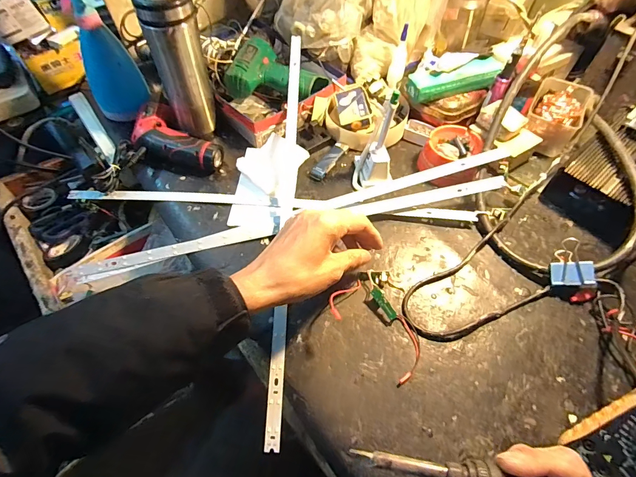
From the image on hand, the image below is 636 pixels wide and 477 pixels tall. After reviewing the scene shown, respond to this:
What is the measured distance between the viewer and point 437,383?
1.186ft

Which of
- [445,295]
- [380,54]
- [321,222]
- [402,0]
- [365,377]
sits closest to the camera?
[321,222]

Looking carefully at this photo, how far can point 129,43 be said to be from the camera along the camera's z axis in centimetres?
62.9

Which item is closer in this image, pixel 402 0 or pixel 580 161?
pixel 580 161

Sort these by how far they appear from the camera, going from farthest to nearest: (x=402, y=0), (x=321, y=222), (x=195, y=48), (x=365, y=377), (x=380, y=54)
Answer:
(x=380, y=54)
(x=402, y=0)
(x=195, y=48)
(x=365, y=377)
(x=321, y=222)

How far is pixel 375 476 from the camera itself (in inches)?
12.54

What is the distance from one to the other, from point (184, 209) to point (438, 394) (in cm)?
39.7

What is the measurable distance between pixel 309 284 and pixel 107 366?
17.0 centimetres

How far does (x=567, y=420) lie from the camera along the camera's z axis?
1.118 ft

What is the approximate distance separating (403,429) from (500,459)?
0.147m

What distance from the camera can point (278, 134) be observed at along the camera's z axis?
544 mm

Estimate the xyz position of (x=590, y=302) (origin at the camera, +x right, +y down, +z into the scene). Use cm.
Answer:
(31.9, 7.5, 40.5)

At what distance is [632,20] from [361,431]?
668 millimetres

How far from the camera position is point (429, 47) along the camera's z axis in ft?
2.009

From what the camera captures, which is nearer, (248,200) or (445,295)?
(445,295)

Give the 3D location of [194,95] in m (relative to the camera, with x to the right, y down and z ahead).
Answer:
(-0.185, -0.215, 0.519)

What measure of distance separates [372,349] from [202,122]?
0.432m

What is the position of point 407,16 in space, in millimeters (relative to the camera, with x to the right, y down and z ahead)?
(139, -346, 538)

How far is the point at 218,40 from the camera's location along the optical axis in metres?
0.561

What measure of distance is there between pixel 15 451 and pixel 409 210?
44.5cm

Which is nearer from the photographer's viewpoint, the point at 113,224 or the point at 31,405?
the point at 31,405

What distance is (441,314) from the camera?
15.84 inches

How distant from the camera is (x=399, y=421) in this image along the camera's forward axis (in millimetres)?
342
